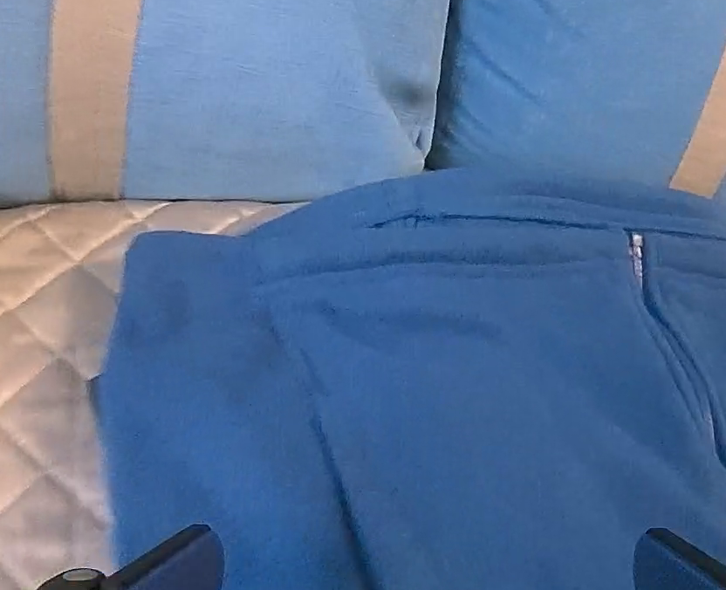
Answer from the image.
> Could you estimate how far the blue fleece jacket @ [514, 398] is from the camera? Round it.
26 cm
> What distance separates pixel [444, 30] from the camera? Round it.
33 cm
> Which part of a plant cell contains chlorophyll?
The chloroplasts
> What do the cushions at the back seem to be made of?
Woven fabric
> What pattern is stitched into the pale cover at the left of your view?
It has a quilted diamond pattern.
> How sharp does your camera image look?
Somewhat soft and grainy
